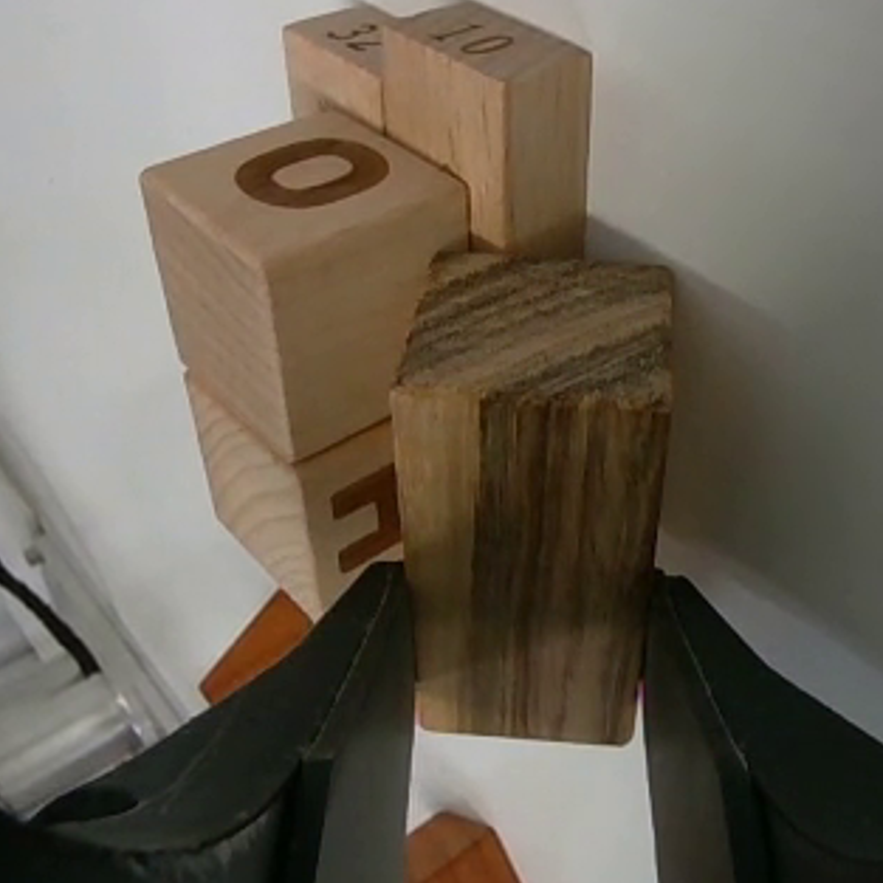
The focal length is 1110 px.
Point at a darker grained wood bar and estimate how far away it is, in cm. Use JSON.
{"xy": [531, 404], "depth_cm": 11.8}
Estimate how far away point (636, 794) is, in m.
0.199
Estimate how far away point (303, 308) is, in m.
0.129
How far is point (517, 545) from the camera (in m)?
0.130
